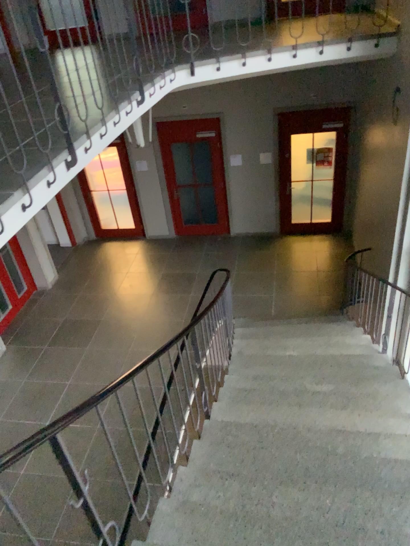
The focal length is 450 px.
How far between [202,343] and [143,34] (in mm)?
2709

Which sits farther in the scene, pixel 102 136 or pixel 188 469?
pixel 102 136

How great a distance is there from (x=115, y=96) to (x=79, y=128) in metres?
0.58

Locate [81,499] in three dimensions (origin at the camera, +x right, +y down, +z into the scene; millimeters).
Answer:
(-425, 803, 1560)

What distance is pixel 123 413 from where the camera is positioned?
189 cm

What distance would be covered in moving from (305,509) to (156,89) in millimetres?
3609

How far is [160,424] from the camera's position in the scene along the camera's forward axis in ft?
7.69

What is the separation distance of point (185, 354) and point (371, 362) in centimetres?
244

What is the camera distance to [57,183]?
8.98 feet

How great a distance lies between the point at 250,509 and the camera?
2.25 metres

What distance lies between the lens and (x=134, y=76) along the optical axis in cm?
382

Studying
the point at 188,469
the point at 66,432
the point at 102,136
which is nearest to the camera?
the point at 66,432

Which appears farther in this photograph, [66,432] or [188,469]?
[188,469]

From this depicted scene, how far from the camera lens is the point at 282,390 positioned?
3.82 m

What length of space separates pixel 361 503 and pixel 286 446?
627 mm

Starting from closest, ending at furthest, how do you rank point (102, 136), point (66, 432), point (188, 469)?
point (66, 432), point (188, 469), point (102, 136)

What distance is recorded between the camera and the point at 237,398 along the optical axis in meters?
3.66

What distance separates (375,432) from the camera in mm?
2998

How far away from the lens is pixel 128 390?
1.96 m

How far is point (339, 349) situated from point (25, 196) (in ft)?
12.1

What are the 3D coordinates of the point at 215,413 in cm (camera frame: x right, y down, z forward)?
(9, 109, 334)

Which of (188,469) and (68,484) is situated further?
(188,469)

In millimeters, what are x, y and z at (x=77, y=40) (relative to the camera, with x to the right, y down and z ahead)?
(-805, -1435, 2854)
